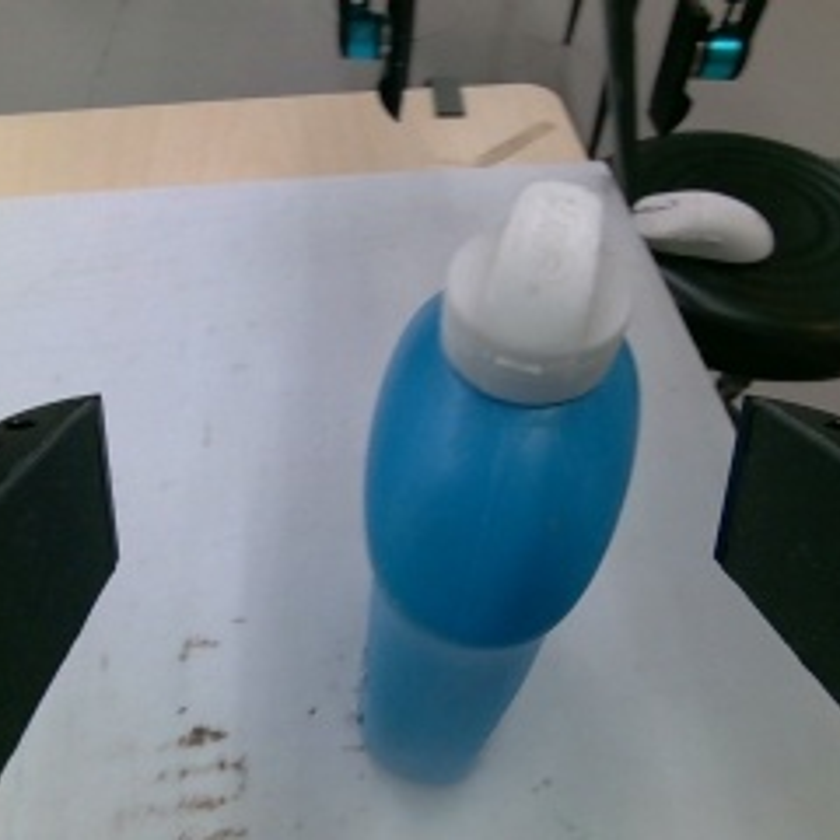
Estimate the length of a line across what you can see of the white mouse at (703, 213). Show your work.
Real span ≈ 5.5 cm
Endpoints: (703, 190), (703, 257)
Span in the image = 257 − 190 = 67 px
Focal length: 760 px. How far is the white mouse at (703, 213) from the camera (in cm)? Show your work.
Distance = focal length × real span ÷ span in the image = 760 × 5.5 ÷ 67 = 62.4 cm
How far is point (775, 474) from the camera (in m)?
0.094
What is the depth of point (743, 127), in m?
1.546
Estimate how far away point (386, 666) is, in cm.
18.4
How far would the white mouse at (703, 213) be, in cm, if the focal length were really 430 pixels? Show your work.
Distance = focal length × real span ÷ span in the image = 430 × 5.5 ÷ 67 = 35.3 cm
